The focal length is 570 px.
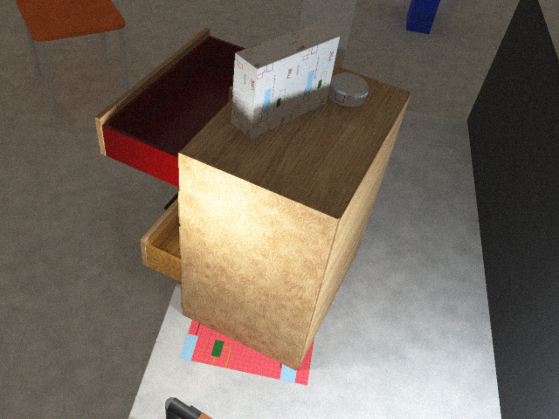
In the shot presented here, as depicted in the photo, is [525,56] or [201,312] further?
[525,56]

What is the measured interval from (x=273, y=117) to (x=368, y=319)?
0.661 m

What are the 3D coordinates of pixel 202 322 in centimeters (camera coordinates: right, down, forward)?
(-19.4, 28.4, 142.2)

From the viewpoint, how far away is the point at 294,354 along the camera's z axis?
4.349 ft

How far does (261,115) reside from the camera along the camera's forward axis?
42.15 inches

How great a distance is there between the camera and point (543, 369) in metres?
1.186

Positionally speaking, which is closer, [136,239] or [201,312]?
[201,312]

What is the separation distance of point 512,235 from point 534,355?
1.197ft

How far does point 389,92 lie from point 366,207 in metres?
0.273

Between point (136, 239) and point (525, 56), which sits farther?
point (136, 239)

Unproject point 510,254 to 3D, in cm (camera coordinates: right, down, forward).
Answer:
(60.6, 11.8, 148.5)

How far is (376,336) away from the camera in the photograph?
1463 mm

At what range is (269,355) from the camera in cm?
138.1

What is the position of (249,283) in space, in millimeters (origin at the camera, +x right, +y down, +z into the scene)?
(-65, 159, 1217)

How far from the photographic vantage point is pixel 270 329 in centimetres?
130.1

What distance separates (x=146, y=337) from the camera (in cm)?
212.4

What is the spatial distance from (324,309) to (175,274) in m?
0.371

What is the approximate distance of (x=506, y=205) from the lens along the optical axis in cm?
158.4

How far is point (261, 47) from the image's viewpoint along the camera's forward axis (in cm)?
102.8

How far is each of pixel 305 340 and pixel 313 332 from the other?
0.073 metres

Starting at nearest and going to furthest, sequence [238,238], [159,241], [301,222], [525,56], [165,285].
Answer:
1. [301,222]
2. [238,238]
3. [159,241]
4. [525,56]
5. [165,285]

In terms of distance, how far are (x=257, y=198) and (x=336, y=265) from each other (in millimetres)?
303

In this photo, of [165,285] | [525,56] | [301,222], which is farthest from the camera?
[165,285]
